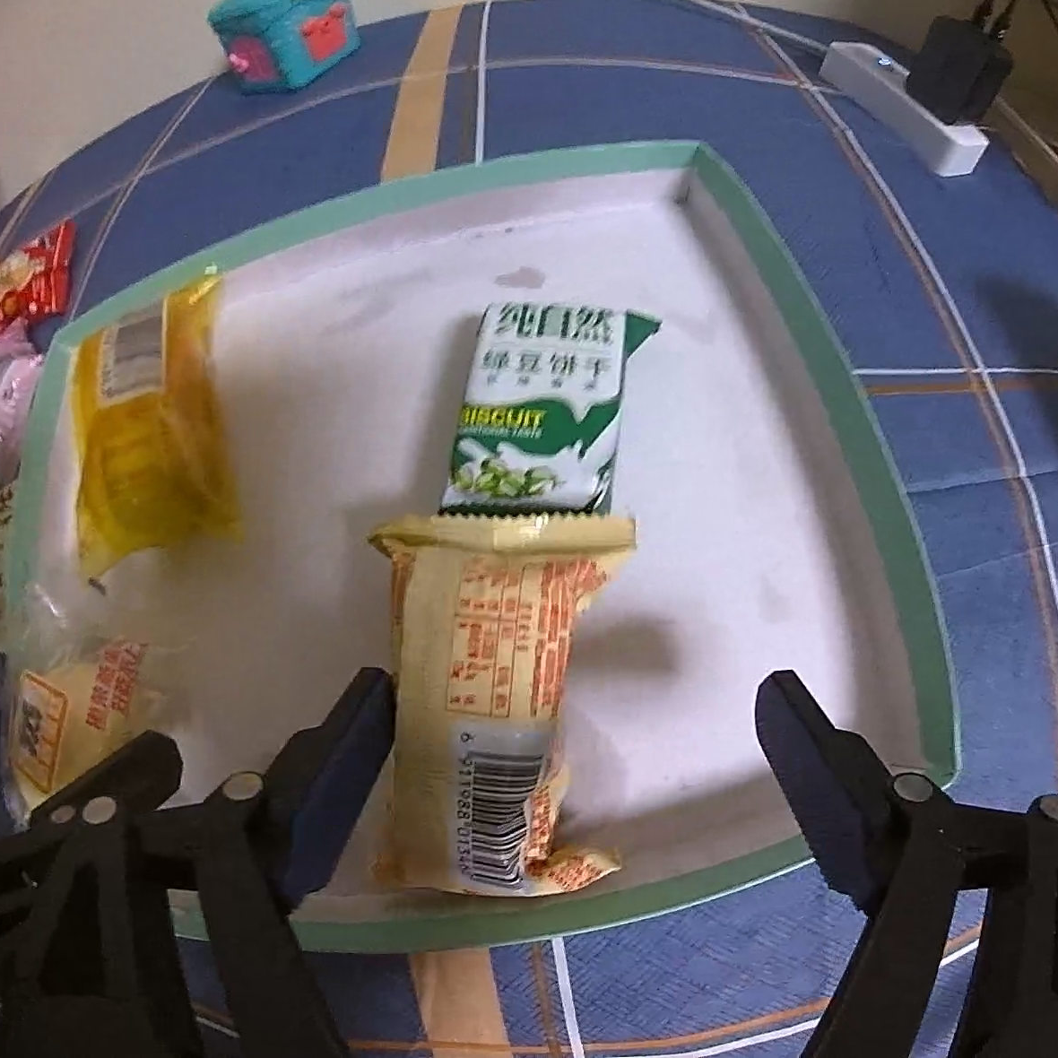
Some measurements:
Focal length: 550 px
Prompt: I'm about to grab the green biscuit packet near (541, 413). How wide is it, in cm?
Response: 4.1cm

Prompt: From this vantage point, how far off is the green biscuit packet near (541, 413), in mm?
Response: 136mm

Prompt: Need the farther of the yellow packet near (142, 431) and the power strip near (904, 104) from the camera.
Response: The power strip

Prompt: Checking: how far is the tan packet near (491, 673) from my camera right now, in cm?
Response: 10.4cm

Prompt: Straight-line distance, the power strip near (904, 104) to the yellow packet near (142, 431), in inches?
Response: 15.7in

